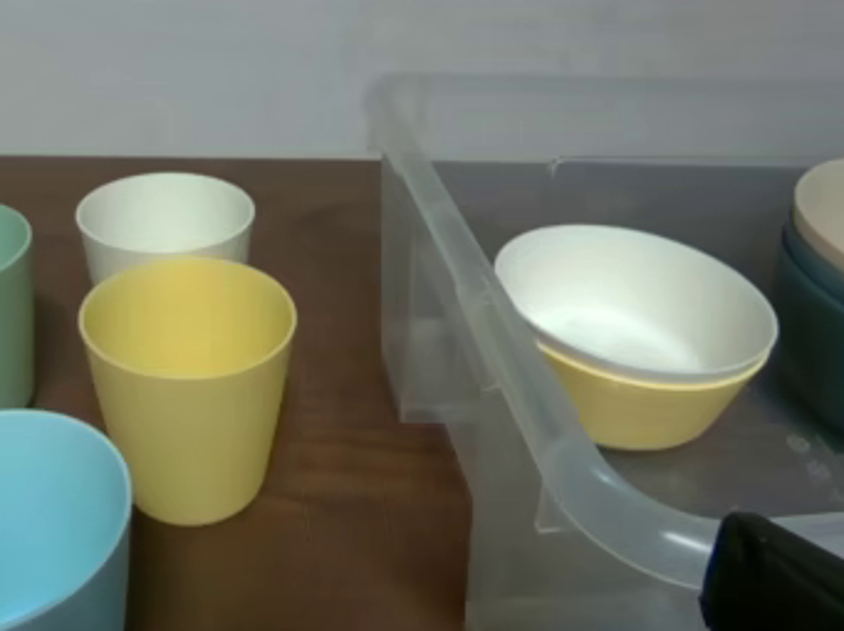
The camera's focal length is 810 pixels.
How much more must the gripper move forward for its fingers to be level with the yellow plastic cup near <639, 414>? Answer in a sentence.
For the fingertips to be even with the yellow plastic cup near <639, 414>, the arm must advance 19.1 centimetres.
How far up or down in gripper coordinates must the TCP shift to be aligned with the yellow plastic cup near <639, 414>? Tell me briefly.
It's 11.7 centimetres down in the gripper's frame.
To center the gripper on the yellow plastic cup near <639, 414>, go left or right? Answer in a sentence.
To reach the yellow plastic cup near <639, 414>, the hand has to go right.
